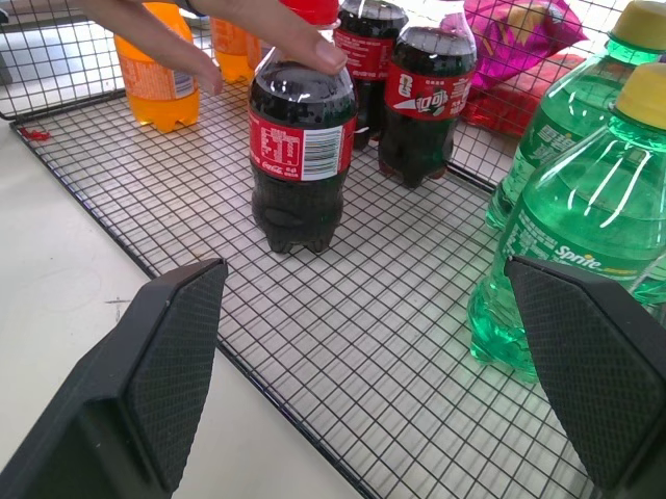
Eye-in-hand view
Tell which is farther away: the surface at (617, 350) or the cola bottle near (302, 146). The cola bottle near (302, 146)
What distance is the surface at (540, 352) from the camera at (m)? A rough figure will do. 0.09 m
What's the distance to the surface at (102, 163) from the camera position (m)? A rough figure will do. 0.33 m
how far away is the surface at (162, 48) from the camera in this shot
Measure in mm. 214 mm
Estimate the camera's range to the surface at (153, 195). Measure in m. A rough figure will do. 0.31 m
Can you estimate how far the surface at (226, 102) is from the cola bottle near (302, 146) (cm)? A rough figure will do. 25 cm
